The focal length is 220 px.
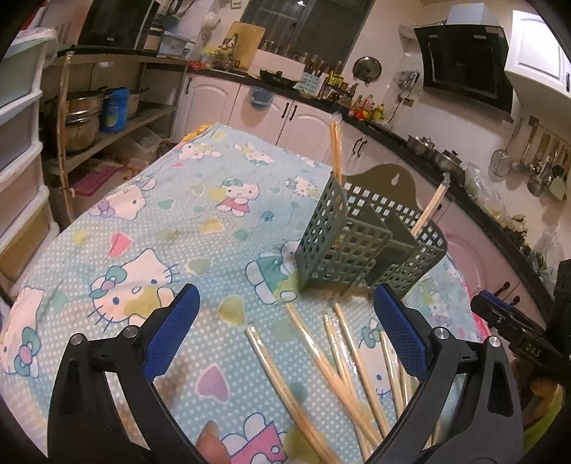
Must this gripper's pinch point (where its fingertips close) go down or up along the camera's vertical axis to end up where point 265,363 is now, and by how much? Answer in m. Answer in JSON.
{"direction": "down", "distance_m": 0.083}

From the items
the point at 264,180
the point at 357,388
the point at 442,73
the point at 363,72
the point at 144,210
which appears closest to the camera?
the point at 357,388

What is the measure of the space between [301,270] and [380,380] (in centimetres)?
16.4

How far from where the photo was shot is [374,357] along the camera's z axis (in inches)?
8.01

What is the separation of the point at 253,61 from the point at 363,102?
1.091m

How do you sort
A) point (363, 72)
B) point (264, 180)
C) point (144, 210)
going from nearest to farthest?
point (144, 210)
point (264, 180)
point (363, 72)

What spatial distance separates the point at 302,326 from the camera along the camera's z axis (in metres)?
0.210

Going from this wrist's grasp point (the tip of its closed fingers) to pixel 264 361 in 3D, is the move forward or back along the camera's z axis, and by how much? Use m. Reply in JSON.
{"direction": "forward", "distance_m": 0.035}

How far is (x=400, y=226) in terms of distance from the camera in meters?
0.256

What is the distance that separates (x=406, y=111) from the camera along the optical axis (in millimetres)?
1567

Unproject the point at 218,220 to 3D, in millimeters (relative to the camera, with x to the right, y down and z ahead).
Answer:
(-90, -10, 290)

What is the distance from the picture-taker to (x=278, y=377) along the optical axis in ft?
0.511

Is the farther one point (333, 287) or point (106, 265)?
point (333, 287)

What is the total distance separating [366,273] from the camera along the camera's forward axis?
0.812 ft

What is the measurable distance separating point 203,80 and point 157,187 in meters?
1.430

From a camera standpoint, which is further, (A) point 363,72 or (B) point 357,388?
(A) point 363,72

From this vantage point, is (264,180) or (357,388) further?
(264,180)

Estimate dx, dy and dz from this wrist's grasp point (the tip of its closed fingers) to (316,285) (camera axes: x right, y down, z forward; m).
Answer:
(0.037, 0.033, 0.124)

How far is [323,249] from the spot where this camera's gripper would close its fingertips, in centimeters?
9.7

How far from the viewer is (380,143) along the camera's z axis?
1.072 m

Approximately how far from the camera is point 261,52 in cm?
156.8

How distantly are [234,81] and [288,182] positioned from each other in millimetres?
1303

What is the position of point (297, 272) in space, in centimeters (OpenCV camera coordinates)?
(1.5, 5.6, 27.0)

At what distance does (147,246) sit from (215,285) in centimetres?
9.1

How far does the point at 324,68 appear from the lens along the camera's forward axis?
5.673ft

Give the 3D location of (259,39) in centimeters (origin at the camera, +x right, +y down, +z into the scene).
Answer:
(-23.1, -173.0, 146.8)

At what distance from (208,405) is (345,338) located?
15.7 cm
